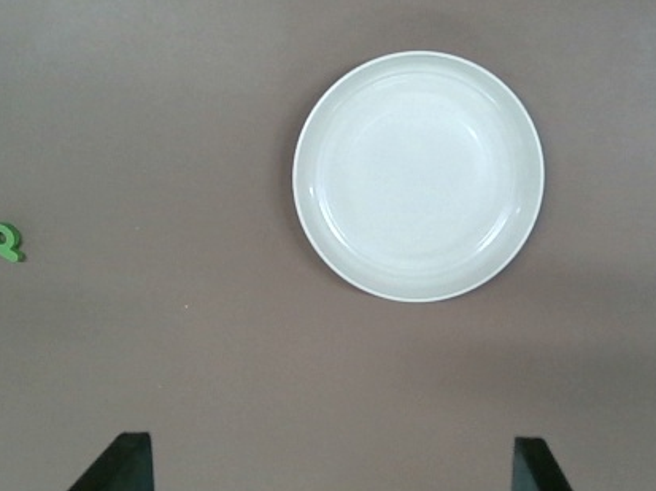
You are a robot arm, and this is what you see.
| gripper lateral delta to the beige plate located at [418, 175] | 5 cm right |
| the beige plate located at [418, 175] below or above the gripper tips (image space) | above |
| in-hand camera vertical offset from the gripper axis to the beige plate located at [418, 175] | 6 cm up |
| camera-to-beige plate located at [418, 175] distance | 50 cm |
